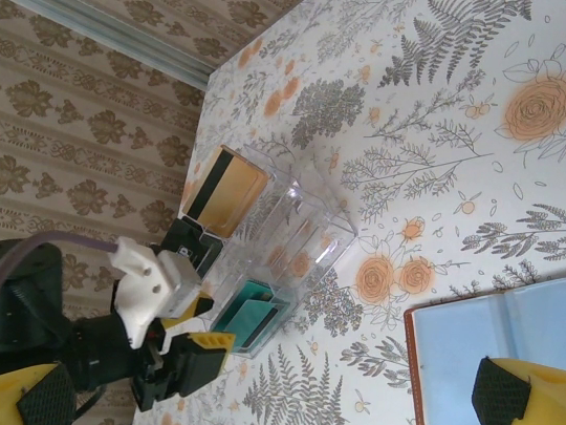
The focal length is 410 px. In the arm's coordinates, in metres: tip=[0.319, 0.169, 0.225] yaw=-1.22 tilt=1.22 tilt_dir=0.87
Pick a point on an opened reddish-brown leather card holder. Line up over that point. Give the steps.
Opened reddish-brown leather card holder: pixel (461, 356)
Where the gripper would land: right of the image
Error right in the image ≈ -0.067 m
Error up in the image ≈ 0.038 m
Image right, in the arm's axes = (cos(yaw), sin(yaw)) = (cos(-1.22), sin(-1.22)) = (0.344, -0.939)
Image up, in the arm's axes = (-sin(yaw), cos(yaw)) = (0.939, 0.344)
Move = error right × image right + error up × image up = -0.067 × (0.344, -0.939) + 0.038 × (0.939, 0.344) = (0.013, 0.076) m
New position = tip + move = (0.319, 0.169) + (0.013, 0.076) = (0.332, 0.245) m
Distance to move = √(0.013² + 0.076²) = 0.077 m
Lined up already (within 0.02 m)? 0.077 ≥ 0.02, so no
